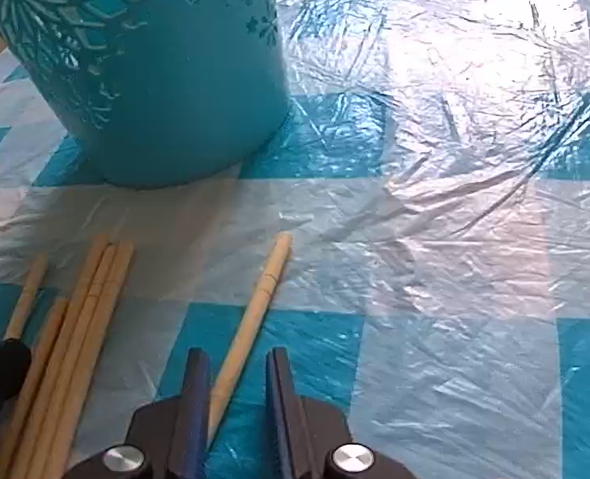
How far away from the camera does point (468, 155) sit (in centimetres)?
17.2

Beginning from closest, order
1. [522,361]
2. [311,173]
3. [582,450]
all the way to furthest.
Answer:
[582,450]
[522,361]
[311,173]

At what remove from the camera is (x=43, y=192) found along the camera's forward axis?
21.0 centimetres

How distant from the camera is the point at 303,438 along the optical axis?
87 mm

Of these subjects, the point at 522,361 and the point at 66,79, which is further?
the point at 66,79

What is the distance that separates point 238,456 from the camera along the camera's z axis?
0.117m

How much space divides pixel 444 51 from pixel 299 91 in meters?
0.076

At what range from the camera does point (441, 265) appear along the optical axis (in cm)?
14.4

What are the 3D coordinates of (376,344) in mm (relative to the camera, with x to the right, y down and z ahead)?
(23, 28, 132)

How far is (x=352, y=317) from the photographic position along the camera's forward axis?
139 millimetres

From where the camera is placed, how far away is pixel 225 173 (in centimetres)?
19.2

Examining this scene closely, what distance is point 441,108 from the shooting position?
19.3cm

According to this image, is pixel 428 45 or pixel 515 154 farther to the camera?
pixel 428 45

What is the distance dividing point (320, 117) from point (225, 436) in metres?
0.135

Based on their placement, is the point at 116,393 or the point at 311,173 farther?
the point at 311,173

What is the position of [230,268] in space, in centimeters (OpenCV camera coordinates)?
(-2.1, 0.9, 15.9)

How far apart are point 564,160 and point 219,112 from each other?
0.425 feet

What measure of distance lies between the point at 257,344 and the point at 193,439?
5.4 cm

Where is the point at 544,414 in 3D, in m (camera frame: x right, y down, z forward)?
(0.064, 0.043, 0.107)

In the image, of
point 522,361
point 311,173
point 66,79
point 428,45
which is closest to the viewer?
point 522,361

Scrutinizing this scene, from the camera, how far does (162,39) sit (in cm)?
14.4

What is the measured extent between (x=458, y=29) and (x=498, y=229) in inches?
5.38
